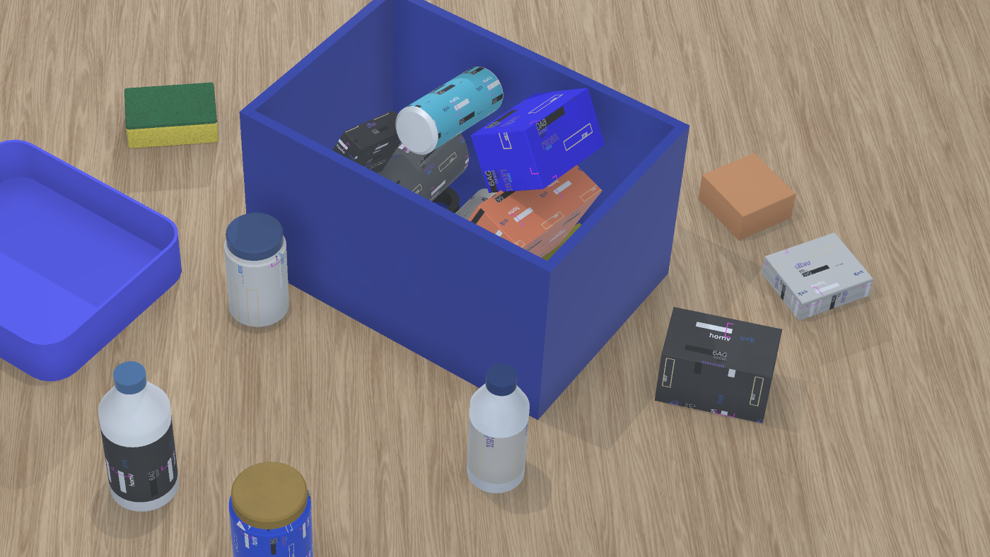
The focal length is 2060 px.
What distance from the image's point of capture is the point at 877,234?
2329 mm

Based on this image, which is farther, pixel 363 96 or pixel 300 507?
pixel 363 96

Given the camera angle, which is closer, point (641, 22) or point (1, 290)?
point (1, 290)

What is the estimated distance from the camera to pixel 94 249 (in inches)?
88.95

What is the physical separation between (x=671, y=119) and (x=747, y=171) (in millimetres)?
243

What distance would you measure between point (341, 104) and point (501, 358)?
361 mm

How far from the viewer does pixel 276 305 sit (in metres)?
2.174

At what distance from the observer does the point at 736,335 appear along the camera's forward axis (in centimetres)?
211.4

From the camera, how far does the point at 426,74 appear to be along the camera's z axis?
2.293m

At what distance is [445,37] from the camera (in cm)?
223.6

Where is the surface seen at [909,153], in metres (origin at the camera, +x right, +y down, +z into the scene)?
(0.487, -0.147, 2.424)

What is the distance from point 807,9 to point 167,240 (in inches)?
34.77

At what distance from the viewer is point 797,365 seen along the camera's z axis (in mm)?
2188

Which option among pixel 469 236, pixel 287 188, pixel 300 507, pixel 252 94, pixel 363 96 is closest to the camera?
pixel 300 507

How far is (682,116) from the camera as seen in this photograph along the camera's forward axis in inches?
96.56

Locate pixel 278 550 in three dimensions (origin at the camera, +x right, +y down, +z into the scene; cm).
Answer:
(-19.9, 25.0, 189.7)

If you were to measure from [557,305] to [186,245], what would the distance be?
48.0cm
